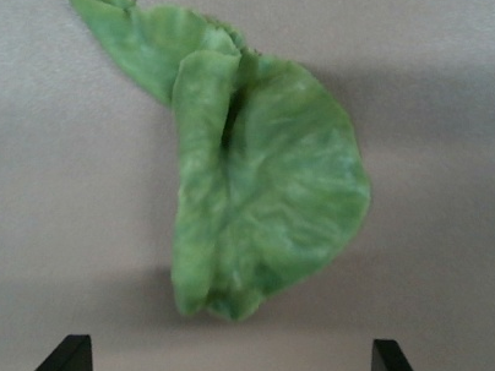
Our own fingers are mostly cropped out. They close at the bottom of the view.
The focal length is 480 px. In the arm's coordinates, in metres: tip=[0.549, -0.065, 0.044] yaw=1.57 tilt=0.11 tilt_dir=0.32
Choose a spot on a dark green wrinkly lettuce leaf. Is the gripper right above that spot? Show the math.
Dark green wrinkly lettuce leaf: pixel (246, 179)
Spot straight below the gripper: (235, 307)
Offset right in the picture ≈ 0.006 m
Offset up in the picture ≈ 0.056 m
Picture right, in the arm's axes = (cos(yaw), sin(yaw)) = (cos(1.57), sin(1.57)) = (0.001, 1.000)
Picture up, in the arm's axes = (-sin(yaw), cos(yaw)) = (-1.000, 0.001)
Move = offset right × picture right + offset up × picture up = 0.006 × (0.001, 1.000) + 0.056 × (-1.000, 0.001) = (-0.056, 0.006) m
New position = tip + move = (0.549, -0.065) + (-0.056, 0.006) = (0.493, -0.059) m
Length of the move = √((-0.056)² + 0.006²) = 0.056 m
Lined up (within 0.02 m)? 0.056 ≥ 0.02, so no
